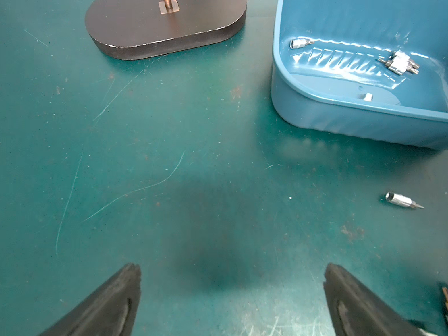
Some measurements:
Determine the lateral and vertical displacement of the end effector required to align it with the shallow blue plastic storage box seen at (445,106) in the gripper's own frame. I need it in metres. Right: 0.251 m, up: 0.045 m
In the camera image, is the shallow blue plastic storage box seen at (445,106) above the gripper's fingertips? Yes
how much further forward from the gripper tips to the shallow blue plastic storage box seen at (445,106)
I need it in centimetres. 17.1 cm
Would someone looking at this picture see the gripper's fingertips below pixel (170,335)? No
